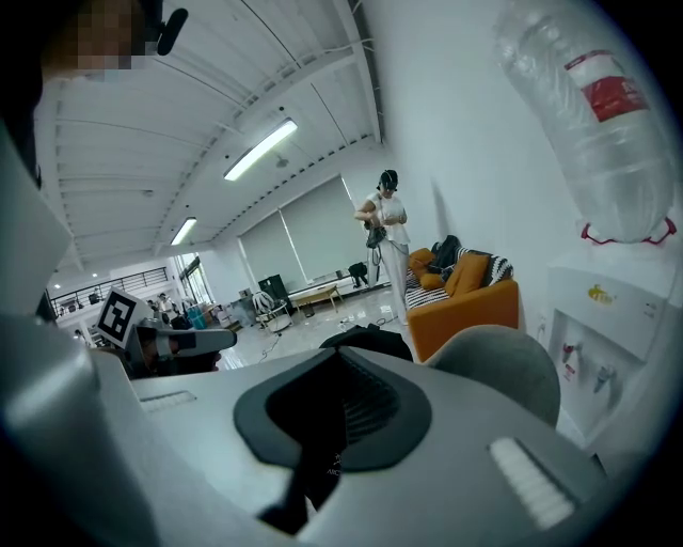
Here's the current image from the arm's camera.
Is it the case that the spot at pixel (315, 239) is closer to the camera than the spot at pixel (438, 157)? no
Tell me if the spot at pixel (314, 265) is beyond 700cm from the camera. no
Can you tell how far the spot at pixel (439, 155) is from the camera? 107cm
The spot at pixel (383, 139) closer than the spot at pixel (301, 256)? yes
